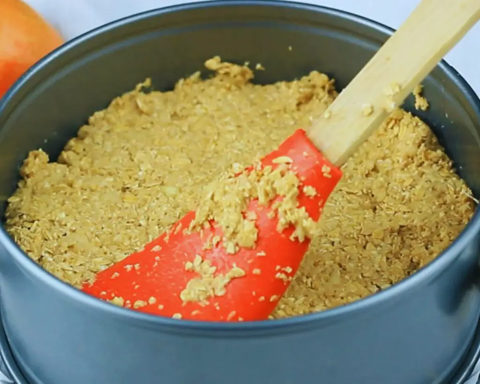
Depth to the pressed oat crust seen at <204, 145>, please. In millimeters, please. No need to be exact. 497 mm
Checking: how far is point <443, 133> from my camera right now? In millimeters, please. No need to be exact. 481 mm
Range to point <126, 128>? In millimeters, please. No need to be exact. 507 mm
In the actual world, point <126, 128> is how far from the pressed oat crust seen at <204, 145>? In millimeters, please. No need to be exact. 39 mm
Guess how far point <359, 29> is from the lens. In millimeters, please. No need to be exact. 489 mm
What's the camera depth reading for point <138, 232>? In millimeters, please. No need to be exact. 456 mm
How far apart are point <138, 232> and point <359, 29> in real space, point to point? In millimeters, please. No need to be exact. 136 mm
